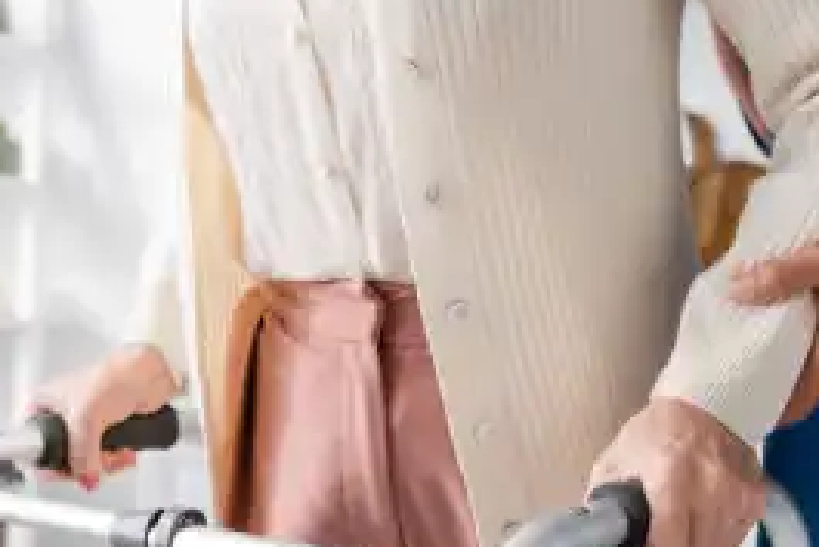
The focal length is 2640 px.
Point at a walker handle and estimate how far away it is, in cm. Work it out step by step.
Pixel: (112, 437)
Edges: (44, 443), (180, 428)
Apparent span = √((180 - 44)² + (443 - 428)²) = 137 px
Real span ≈ 9.6 cm
Distance from the camera = focal length · real span / apparent span = 2640 · 9.6 / 137 = 185.0 cm
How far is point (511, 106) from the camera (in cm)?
157.5
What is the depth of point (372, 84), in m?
1.612
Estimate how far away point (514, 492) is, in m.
1.627
